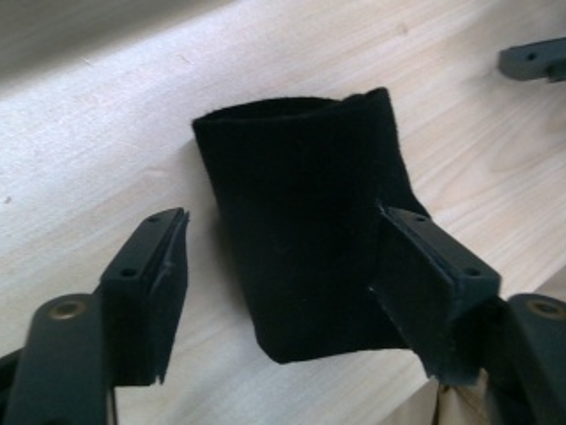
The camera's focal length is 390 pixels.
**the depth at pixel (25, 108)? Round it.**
Depth: 0.12 meters.

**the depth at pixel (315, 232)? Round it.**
Depth: 0.15 meters.

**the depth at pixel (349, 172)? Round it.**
Depth: 0.14 meters.

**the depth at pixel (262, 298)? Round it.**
Depth: 0.15 meters.

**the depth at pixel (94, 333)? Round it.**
Depth: 0.06 meters.

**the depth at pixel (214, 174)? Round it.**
Depth: 0.14 meters.

